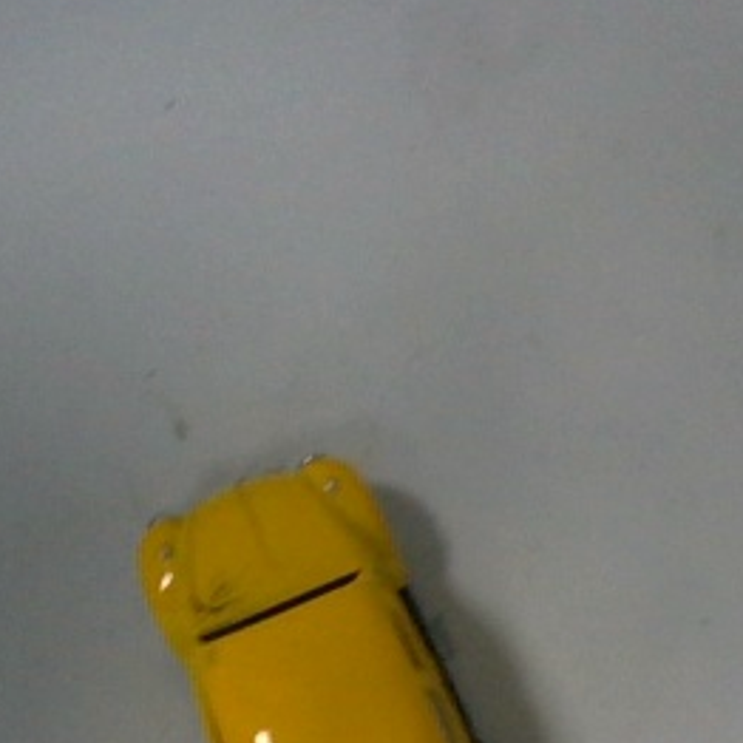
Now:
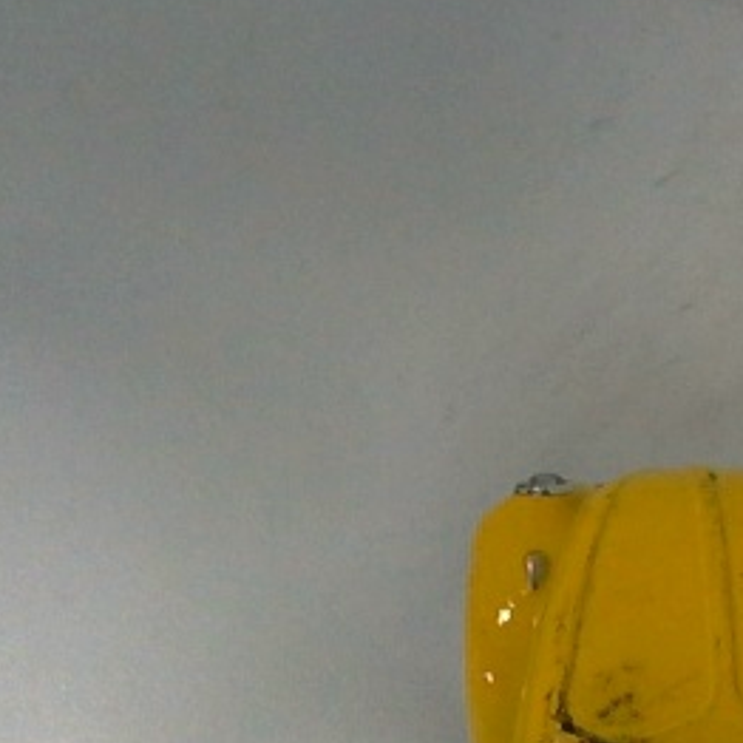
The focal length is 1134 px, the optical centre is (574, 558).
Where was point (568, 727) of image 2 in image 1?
moved
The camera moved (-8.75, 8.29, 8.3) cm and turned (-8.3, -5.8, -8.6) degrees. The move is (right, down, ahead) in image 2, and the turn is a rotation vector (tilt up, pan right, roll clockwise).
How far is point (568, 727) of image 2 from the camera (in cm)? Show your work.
Same point in image 1: it moved, so can't triangulate
Depth ≈ 9.1 cm
